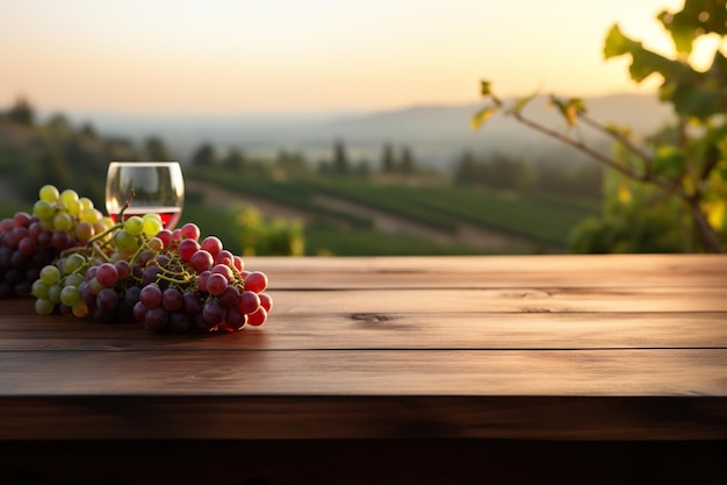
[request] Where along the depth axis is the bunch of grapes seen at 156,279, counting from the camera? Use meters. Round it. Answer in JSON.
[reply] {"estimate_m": 1.31}
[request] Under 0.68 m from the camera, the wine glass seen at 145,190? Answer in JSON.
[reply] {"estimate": false}
